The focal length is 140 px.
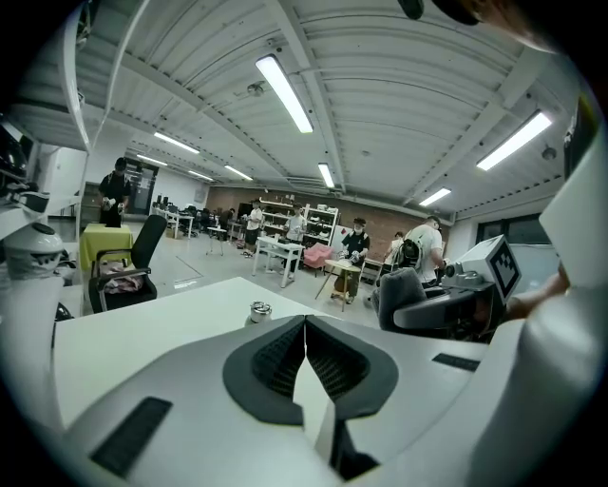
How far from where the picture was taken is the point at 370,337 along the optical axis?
6.3 centimetres

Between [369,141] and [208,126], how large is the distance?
3.262 metres

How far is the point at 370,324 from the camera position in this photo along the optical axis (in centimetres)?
188.6

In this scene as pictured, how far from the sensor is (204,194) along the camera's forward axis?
5185mm

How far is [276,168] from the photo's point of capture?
12.877 ft

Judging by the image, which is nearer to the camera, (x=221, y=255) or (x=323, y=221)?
(x=221, y=255)

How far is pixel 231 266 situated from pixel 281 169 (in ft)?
10.390

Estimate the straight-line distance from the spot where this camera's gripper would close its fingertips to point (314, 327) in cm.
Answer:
1.8

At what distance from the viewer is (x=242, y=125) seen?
226.0cm

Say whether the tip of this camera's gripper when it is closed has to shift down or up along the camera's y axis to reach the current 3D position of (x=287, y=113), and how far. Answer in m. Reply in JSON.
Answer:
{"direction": "up", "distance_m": 2.188}

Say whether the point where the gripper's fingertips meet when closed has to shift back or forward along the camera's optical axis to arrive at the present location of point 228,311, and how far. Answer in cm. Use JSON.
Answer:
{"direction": "forward", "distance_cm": 35.3}

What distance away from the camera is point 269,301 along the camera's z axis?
0.618m

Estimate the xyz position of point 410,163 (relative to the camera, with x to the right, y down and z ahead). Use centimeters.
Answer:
(210.9, -157.7, 217.7)

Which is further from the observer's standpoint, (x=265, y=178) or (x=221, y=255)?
(x=265, y=178)

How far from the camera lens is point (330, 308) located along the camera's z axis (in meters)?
2.197

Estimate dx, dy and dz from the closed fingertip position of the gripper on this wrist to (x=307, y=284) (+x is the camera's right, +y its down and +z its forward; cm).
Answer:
(10.0, 80.6, 285.9)

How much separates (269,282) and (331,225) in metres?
2.628

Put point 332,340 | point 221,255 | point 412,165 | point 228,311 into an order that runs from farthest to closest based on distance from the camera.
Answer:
point 221,255 > point 412,165 > point 228,311 > point 332,340

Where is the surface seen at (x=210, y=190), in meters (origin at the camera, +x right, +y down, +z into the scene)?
(-3.842, -2.248, 5.226)

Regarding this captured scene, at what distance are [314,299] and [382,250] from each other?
296.1cm

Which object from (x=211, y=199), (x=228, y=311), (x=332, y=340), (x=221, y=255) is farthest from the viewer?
(x=211, y=199)

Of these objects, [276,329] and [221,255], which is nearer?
[276,329]

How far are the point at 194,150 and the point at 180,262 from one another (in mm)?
2662

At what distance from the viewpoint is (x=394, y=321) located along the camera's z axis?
13.1 centimetres

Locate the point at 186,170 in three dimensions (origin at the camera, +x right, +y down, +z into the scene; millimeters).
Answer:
(-4335, -2766, 4184)

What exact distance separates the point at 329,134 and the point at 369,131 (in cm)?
65.7

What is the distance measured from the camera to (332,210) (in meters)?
4.339
